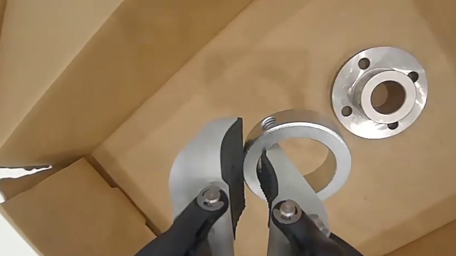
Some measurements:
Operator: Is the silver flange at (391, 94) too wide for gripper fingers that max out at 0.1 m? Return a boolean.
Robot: False
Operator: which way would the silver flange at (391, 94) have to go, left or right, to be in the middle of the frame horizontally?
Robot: Left.
